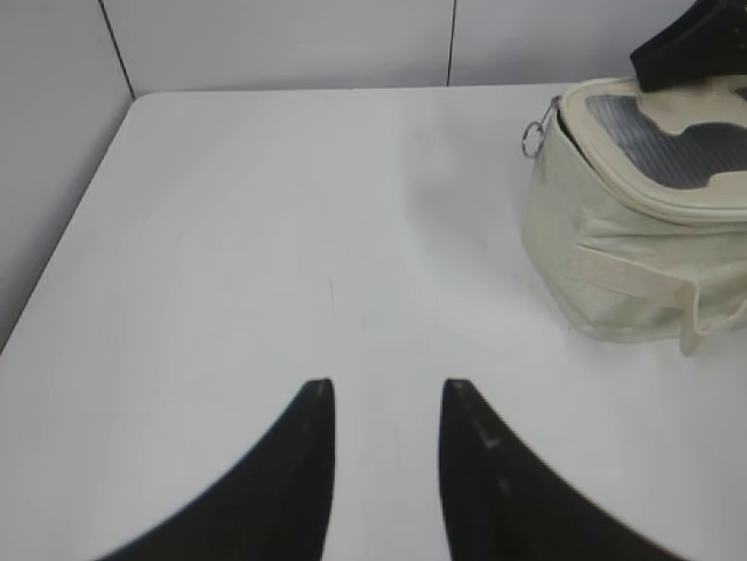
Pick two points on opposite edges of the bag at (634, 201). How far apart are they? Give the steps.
Real span ≈ 19.8 cm
Edges: (634, 82), (634, 341)
Span in pixels = 341 - 82 = 259 px
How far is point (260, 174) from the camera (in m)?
0.600
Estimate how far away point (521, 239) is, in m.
0.524
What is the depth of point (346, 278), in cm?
49.3
